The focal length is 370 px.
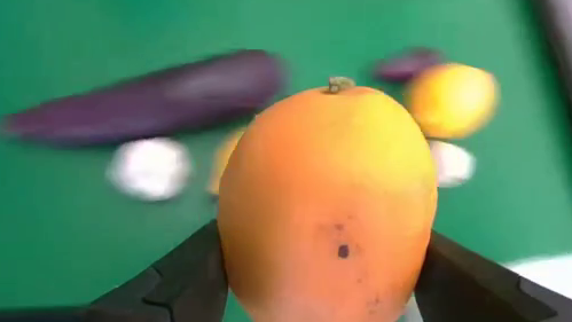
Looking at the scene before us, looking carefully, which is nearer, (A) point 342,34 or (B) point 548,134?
(A) point 342,34

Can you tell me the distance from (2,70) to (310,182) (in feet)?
0.761

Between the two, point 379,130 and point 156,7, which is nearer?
point 379,130

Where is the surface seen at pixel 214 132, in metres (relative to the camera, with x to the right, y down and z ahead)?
(-0.047, -0.019, 0.247)

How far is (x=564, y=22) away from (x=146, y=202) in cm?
40.8

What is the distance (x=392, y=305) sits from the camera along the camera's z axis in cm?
8.6

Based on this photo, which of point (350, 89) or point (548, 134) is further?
point (548, 134)

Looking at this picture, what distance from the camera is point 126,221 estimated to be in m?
0.218

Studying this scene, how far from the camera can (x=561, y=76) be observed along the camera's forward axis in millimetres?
349

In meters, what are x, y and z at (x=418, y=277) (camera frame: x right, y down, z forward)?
(0.036, 0.031, 0.097)

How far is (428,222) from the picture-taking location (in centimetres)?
8.6

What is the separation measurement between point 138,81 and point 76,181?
0.069m

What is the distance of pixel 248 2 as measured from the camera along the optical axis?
11.02 inches

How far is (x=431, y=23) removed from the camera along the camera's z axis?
0.325 meters

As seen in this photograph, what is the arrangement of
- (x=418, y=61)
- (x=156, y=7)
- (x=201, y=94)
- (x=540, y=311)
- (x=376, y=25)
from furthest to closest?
(x=376, y=25) > (x=418, y=61) > (x=156, y=7) > (x=201, y=94) > (x=540, y=311)

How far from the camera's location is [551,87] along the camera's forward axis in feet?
1.145

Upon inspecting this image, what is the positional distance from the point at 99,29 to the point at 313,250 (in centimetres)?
23.4

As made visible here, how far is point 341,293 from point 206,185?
0.555 ft

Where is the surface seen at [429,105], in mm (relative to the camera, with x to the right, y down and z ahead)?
(99, -38, 254)

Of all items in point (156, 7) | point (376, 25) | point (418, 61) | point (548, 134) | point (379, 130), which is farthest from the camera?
point (548, 134)

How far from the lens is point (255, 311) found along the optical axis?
90mm

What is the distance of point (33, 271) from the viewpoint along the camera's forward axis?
0.653ft
